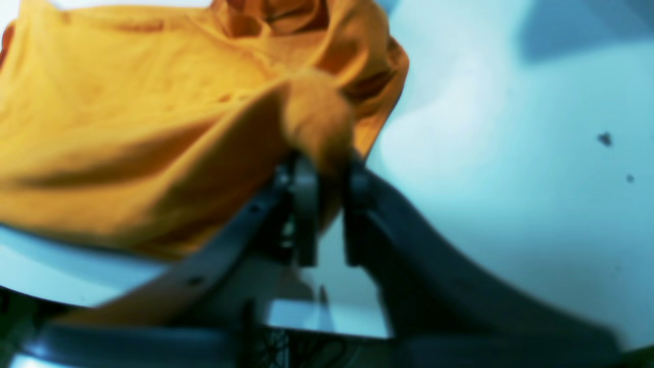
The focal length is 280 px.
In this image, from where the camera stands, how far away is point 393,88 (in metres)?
0.22

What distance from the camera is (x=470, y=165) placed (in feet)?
0.68

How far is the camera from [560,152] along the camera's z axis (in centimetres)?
19.8

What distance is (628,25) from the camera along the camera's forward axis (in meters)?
0.20

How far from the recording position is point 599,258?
0.601 ft

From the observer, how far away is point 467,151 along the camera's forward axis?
0.21 metres

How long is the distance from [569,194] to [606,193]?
23mm

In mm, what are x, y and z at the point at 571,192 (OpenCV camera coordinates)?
(169, 6, 193)

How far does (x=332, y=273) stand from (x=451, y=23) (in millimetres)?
224

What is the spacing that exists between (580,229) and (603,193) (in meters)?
0.03

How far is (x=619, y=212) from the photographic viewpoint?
0.19 meters

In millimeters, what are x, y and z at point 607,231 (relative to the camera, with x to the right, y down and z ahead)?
(187, 32, 185)

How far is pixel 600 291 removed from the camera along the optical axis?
0.18 m

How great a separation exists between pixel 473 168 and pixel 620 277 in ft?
0.37

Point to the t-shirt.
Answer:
(127,127)
